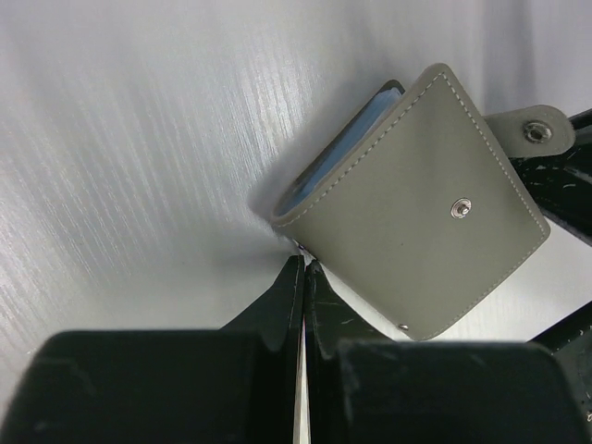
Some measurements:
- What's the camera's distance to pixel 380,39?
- 14.0cm
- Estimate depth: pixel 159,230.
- 12.6cm
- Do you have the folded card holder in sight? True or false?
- true
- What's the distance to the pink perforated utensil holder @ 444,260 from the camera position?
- I don't see a pink perforated utensil holder.
